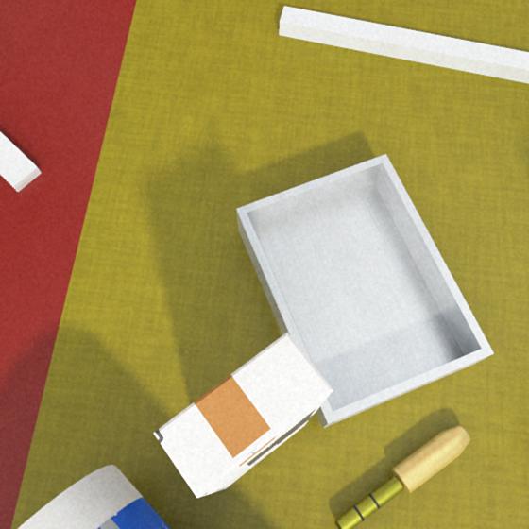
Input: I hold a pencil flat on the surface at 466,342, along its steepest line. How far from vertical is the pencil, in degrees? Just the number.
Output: 0
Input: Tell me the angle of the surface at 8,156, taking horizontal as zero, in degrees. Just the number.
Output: 0
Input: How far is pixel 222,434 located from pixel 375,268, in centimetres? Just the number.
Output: 14
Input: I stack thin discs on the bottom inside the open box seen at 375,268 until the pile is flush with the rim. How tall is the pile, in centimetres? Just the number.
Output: 2
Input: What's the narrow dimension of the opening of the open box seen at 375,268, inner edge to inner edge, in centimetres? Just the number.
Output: 6
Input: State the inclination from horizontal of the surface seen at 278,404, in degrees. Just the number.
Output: 0
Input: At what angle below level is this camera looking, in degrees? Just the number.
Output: 70
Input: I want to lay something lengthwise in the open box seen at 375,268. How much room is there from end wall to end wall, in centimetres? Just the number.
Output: 9
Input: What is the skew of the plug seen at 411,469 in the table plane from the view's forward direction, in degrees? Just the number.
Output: 56
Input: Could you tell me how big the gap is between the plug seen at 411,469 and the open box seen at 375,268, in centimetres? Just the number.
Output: 2
